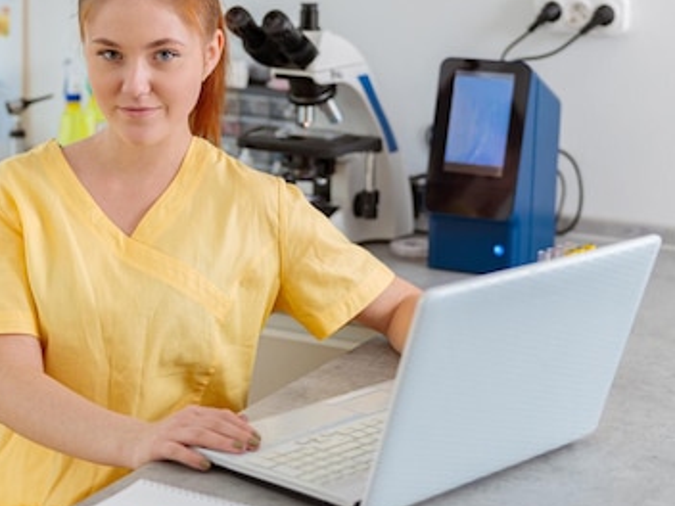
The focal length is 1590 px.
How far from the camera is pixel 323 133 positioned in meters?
2.74

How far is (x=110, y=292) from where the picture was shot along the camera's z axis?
6.17ft

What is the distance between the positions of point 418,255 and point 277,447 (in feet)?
3.28

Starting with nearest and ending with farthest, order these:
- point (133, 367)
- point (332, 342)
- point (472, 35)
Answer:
point (133, 367) → point (332, 342) → point (472, 35)

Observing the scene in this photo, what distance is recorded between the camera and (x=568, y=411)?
172 centimetres

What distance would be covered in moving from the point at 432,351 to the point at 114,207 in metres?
0.58

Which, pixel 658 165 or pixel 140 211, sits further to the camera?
pixel 658 165

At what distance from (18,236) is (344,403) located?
0.43 meters

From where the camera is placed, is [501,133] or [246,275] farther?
[501,133]

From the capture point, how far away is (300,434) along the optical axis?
1738 mm

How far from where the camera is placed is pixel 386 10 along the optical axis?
2899mm

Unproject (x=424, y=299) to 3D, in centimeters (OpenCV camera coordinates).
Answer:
(8, 4, 143)

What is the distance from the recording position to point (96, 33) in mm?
1836

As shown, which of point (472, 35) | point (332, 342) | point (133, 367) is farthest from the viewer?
point (472, 35)

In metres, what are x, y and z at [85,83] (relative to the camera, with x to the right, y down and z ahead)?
(-0.49, -0.33, 3.09)

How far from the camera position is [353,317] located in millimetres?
2056

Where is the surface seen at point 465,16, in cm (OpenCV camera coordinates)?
(23, -42, 284)

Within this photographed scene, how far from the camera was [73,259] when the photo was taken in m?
1.87

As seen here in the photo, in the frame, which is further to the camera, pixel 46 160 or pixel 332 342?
pixel 332 342

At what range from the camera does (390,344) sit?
2.13 metres

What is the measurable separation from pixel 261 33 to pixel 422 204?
0.54 m

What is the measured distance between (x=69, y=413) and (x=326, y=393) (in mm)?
347

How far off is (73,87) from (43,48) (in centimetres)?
20
